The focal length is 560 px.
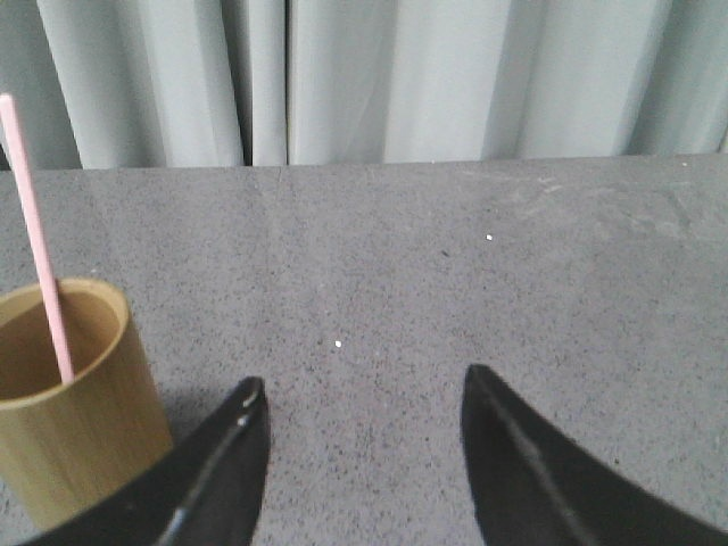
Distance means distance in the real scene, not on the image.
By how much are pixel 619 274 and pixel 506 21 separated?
0.940ft

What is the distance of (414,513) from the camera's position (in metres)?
0.32

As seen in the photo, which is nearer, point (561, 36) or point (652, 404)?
point (652, 404)

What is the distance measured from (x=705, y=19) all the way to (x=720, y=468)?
51.4 cm

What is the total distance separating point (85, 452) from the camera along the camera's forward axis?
10.01 inches

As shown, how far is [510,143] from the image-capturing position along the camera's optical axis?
70.8 cm

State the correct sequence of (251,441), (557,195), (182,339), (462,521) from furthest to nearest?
(557,195) > (182,339) > (462,521) > (251,441)

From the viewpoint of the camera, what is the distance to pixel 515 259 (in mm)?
518

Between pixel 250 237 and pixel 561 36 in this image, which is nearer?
pixel 250 237

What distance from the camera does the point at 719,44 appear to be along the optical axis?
0.64m

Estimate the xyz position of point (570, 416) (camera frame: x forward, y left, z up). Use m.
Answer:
(0.378, -0.141, -0.105)

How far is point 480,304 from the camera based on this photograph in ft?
1.54

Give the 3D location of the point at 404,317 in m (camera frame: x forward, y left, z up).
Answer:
(0.456, -0.036, -0.047)

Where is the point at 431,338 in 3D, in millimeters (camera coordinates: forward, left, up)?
(437, -55, -61)

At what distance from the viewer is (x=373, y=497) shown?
0.33 meters

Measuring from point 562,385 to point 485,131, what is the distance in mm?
353

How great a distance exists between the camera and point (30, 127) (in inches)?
25.53

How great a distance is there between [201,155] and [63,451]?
0.47 m

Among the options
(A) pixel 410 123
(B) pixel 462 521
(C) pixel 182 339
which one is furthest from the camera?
(A) pixel 410 123

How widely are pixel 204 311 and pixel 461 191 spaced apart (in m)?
0.31

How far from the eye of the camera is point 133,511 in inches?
2.68

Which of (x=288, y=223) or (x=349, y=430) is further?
(x=288, y=223)

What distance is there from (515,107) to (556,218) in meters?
0.17
